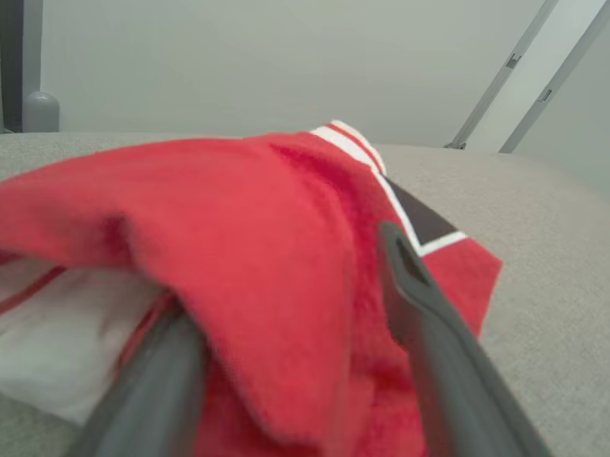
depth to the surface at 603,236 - 43 centimeters
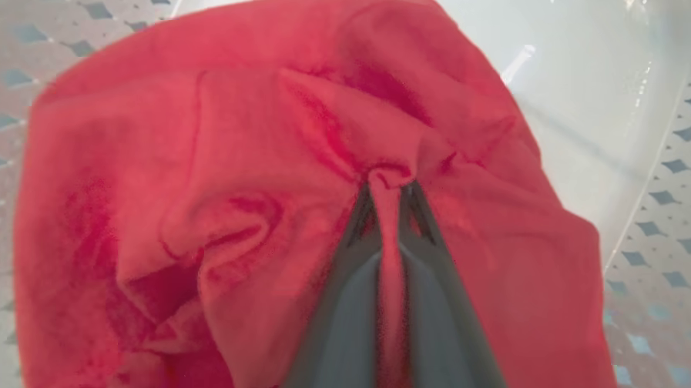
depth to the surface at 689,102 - 11 centimeters
